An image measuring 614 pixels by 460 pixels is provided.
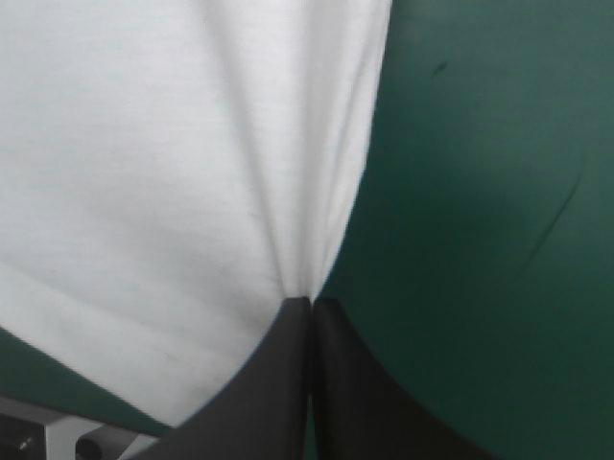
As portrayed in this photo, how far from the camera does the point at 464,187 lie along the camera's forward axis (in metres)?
0.16

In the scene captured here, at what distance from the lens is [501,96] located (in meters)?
0.15

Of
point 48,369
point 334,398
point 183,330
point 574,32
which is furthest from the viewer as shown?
point 48,369

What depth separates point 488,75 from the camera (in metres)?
0.15

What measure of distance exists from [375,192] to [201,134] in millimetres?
64

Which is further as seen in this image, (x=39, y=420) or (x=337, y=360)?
(x=39, y=420)

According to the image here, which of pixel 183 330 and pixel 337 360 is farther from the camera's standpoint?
pixel 183 330

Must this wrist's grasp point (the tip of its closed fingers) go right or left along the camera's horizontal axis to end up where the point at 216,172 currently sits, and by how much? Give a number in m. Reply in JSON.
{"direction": "left", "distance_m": 0.032}

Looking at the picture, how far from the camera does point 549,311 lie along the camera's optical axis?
166 millimetres

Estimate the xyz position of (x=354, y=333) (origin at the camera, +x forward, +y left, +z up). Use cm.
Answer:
(9.9, -1.0, -2.6)

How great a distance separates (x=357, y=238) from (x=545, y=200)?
6.4cm

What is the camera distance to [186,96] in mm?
160

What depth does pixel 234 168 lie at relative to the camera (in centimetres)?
16.1

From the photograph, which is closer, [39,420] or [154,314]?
[154,314]

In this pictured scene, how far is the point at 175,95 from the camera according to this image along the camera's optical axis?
0.16 m

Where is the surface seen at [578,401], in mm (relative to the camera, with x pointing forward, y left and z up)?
(171, -97, -69)

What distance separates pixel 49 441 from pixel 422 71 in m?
0.23

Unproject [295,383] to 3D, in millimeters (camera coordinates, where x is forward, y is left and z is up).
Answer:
(81, 2, -30)

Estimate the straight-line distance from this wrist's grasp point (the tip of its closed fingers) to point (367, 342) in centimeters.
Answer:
6.7

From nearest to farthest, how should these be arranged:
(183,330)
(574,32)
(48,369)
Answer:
(574,32)
(183,330)
(48,369)

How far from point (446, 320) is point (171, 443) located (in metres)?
0.13

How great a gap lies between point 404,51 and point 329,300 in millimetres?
88

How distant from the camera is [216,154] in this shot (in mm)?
162

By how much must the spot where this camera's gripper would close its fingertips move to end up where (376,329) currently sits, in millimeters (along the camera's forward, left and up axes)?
(59, -26, -14)

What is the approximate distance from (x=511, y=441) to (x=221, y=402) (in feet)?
0.49

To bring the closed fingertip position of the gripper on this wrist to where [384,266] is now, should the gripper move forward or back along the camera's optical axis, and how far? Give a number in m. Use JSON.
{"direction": "forward", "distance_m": 0.052}

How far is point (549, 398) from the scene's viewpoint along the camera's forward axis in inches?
6.80
